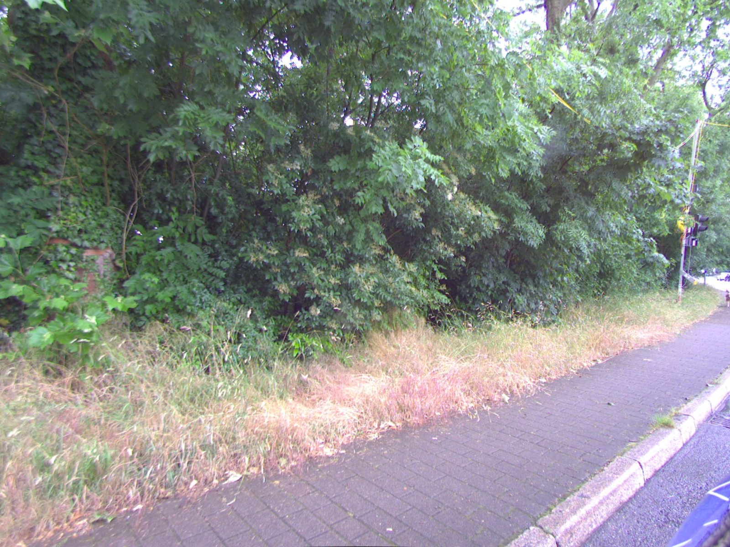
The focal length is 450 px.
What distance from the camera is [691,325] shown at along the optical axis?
35.6ft

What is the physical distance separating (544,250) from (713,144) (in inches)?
420

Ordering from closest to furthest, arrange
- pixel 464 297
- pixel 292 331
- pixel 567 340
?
1. pixel 292 331
2. pixel 567 340
3. pixel 464 297

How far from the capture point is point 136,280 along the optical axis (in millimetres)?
4103

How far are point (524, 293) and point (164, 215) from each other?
6.76 metres

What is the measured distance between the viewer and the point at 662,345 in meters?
8.18

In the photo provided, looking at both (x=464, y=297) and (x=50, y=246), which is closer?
(x=50, y=246)

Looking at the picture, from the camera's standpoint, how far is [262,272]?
4.82 meters

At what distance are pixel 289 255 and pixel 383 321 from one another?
6.03ft

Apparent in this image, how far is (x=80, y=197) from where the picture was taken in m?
3.89

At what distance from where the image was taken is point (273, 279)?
486cm

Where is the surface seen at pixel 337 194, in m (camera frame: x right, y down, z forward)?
(-0.30, -0.82, 4.89)

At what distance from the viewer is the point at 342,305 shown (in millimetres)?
4981

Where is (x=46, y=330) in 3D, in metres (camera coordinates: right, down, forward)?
(-2.12, 0.37, 2.99)

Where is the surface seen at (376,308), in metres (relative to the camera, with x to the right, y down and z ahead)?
(0.15, 0.46, 6.13)

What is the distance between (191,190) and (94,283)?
116 centimetres

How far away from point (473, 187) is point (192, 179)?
493 cm

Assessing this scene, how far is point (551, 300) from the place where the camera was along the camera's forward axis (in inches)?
367

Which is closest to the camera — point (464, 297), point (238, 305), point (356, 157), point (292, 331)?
point (356, 157)

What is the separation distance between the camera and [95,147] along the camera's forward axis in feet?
13.0

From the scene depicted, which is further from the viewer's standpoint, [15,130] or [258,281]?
[258,281]

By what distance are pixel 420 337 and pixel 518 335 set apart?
147cm
